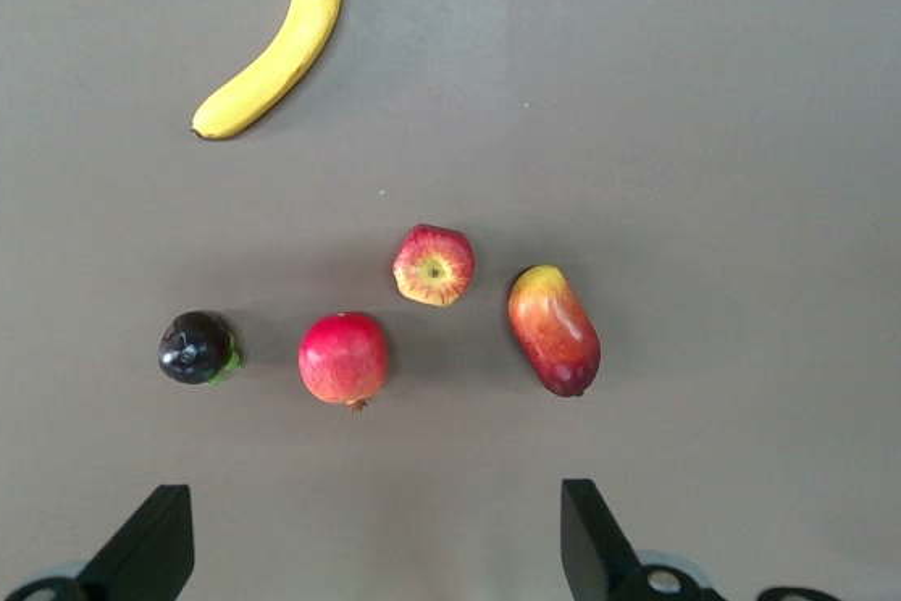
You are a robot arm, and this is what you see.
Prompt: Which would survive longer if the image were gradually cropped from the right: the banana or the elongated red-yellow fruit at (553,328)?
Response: the banana

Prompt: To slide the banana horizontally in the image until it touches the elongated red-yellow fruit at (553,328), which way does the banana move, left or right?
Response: right

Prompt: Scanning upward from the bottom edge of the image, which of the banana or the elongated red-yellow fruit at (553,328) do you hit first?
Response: the elongated red-yellow fruit

